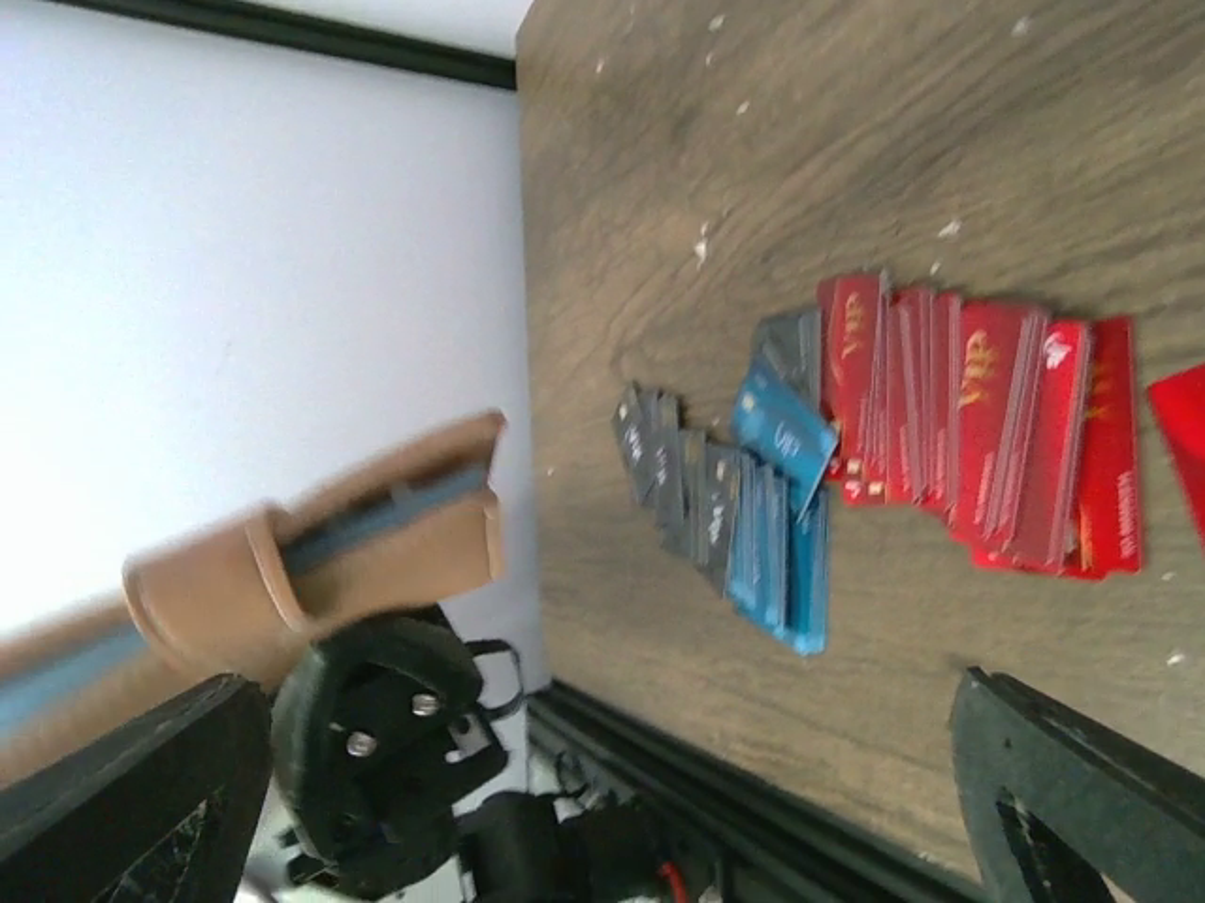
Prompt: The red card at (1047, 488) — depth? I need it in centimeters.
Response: 25.9

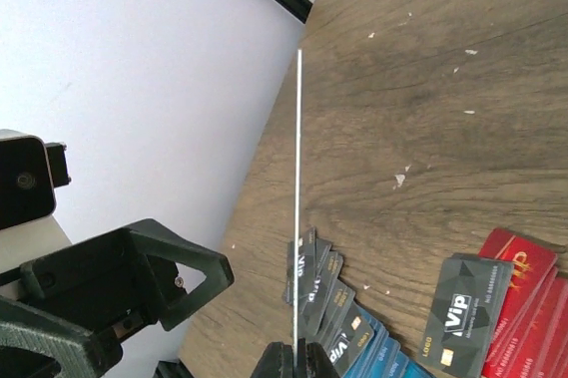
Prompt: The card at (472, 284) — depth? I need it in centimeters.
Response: 28.7

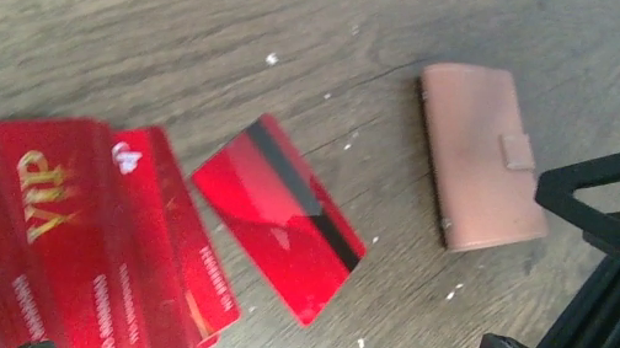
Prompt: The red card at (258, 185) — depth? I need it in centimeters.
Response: 21.5

